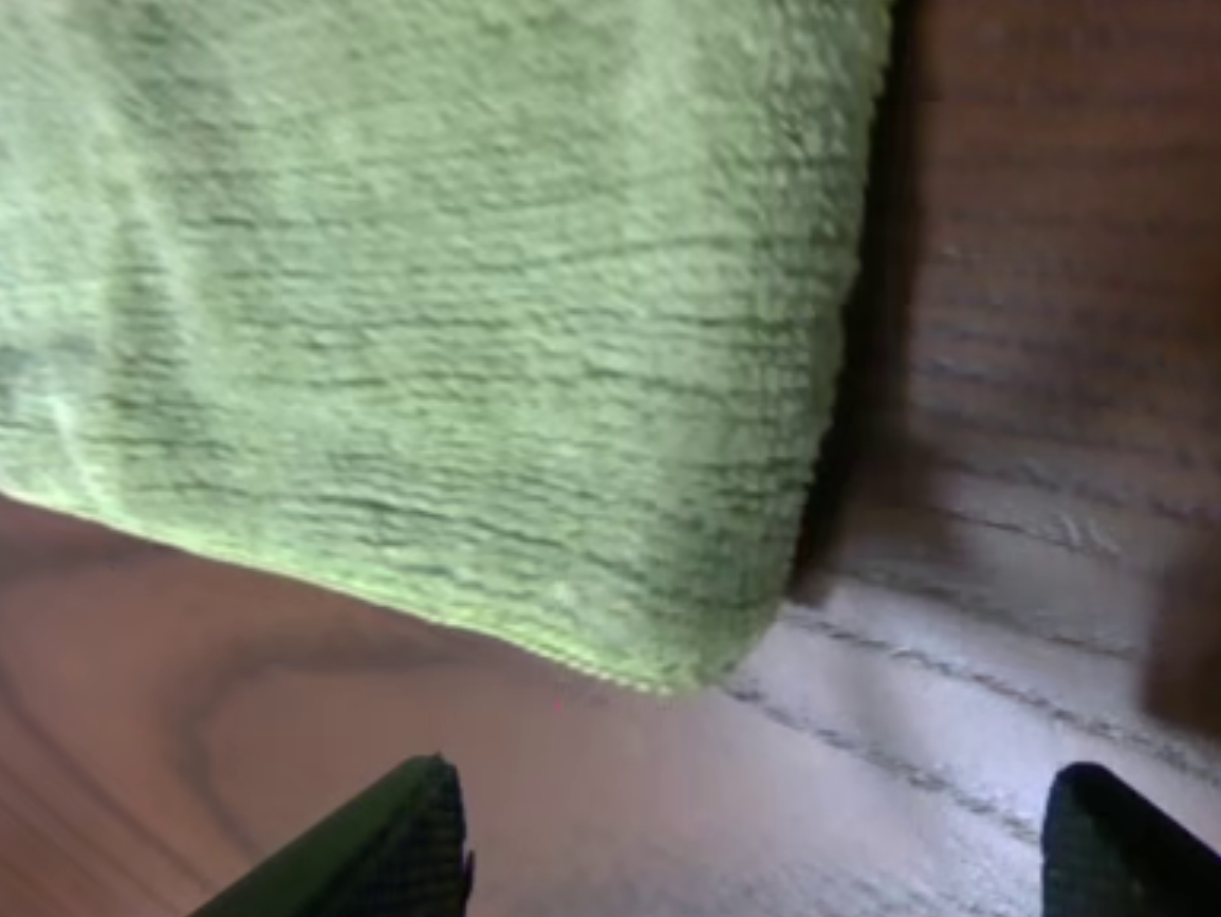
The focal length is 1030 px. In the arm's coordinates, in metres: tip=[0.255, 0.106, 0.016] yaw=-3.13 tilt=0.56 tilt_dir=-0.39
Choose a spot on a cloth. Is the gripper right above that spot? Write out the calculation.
Cloth: pixel (302, 217)
Where the gripper would land: (874, 718)
Error right in the picture ≈ -0.091 m
Error up in the picture ≈ 0.057 m
Picture right, in the arm's axes = (cos(yaw), sin(yaw)) = (cos(-3.13), sin(-3.13)) = (-1.000, -0.012)
Picture up, in the arm's axes = (-sin(yaw), cos(yaw)) = (0.012, -1.000)
Move = error right × picture right + error up × picture up = -0.091 × (-1.000, -0.012) + 0.057 × (0.012, -1.000) = (0.092, -0.056) m
Target = tip + move = (0.255, 0.106) + (0.092, -0.056) = (0.347, 0.050) m
Distance to move = √(0.092² + (-0.056)²) = 0.108 m
Lined up (within 0.02 m)? 0.108 ≥ 0.02, so no
